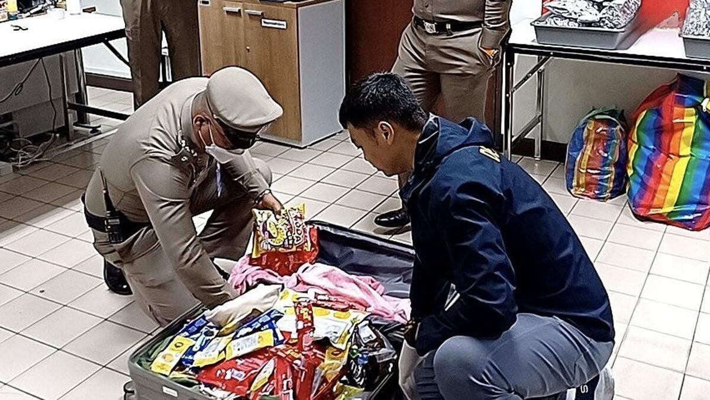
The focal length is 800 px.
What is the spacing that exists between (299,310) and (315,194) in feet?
5.33

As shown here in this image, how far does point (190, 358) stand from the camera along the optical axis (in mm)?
2117

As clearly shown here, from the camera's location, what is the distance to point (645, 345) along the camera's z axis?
8.37 ft

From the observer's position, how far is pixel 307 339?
2141mm

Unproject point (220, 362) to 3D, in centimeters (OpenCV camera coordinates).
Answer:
(-35, 43, 209)

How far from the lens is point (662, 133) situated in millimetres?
3496

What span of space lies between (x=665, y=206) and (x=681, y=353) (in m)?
1.08

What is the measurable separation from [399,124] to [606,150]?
86.8 inches

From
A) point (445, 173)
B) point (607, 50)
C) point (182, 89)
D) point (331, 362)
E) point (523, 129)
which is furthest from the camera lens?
point (523, 129)

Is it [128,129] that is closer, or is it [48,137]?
[128,129]

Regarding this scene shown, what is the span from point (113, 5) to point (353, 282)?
384 cm

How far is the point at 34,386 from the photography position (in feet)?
7.91

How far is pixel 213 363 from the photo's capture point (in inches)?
82.7

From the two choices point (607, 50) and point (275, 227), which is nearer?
point (275, 227)

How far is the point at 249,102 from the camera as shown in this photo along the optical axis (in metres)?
2.17

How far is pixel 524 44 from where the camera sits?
11.4 ft

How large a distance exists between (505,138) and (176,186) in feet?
5.95

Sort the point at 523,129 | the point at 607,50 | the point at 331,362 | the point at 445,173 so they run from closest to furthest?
the point at 445,173
the point at 331,362
the point at 607,50
the point at 523,129

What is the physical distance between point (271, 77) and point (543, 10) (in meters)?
1.48

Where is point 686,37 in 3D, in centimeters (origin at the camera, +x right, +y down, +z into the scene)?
(131, -64, 317)

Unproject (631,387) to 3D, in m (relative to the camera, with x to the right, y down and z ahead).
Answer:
(0.81, 0.55, 2.34)

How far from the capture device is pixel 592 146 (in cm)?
371

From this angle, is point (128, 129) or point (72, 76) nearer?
point (128, 129)
